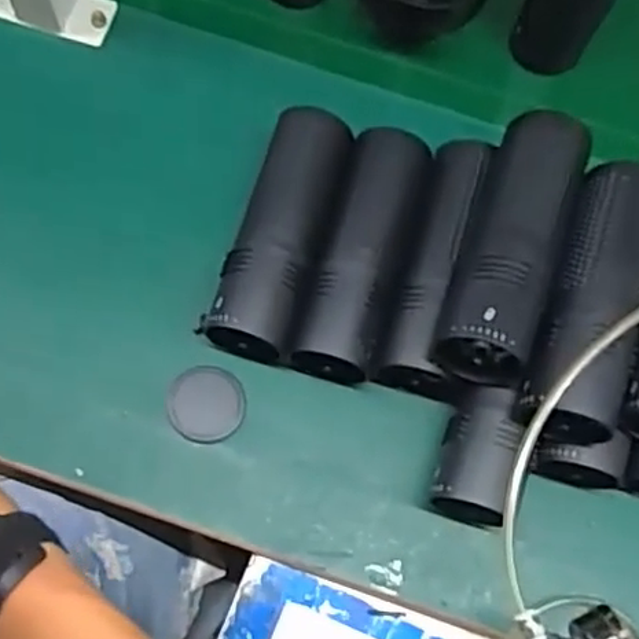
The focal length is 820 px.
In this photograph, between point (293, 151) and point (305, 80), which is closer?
point (293, 151)

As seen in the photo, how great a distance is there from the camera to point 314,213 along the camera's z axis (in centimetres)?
55.0

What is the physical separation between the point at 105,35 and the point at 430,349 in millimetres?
348

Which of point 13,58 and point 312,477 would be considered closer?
point 312,477

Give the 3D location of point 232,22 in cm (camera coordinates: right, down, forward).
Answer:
(-6.8, -22.1, 66.2)

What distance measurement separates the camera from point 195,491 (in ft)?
1.716

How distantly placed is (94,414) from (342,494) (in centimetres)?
17.7

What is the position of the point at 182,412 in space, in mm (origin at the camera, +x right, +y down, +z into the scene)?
(-93, 64, 541)

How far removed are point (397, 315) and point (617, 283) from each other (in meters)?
0.128

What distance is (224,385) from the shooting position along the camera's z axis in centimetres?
54.9

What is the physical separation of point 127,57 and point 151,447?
0.987ft

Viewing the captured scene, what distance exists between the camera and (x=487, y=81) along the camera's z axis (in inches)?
25.85

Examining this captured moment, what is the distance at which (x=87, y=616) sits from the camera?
0.327 metres

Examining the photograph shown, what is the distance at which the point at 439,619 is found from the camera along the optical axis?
51.8cm

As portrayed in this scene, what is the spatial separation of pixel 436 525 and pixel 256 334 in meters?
0.172

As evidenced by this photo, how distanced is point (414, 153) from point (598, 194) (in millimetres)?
121

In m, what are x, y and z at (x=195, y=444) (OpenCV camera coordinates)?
(-0.083, 0.085, 0.535)

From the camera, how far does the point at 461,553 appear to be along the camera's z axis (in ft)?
1.705

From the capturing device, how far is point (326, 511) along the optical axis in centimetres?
52.6

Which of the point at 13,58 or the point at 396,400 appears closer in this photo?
the point at 396,400

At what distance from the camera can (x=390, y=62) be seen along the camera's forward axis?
2.170ft
